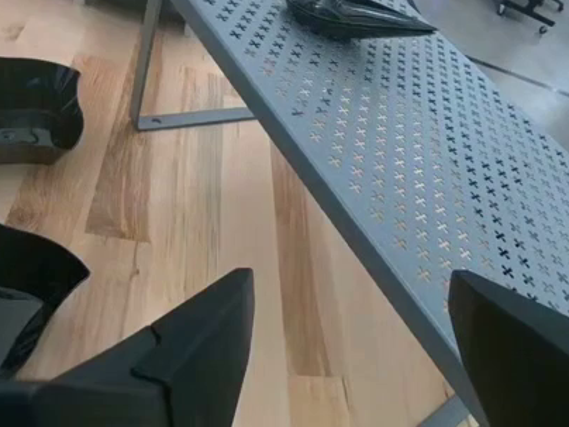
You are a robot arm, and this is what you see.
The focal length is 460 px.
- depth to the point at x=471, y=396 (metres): 0.158
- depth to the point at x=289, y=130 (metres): 0.214
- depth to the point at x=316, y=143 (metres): 0.215
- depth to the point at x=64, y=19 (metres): 0.443
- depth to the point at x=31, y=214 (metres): 0.298
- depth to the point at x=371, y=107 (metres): 0.253
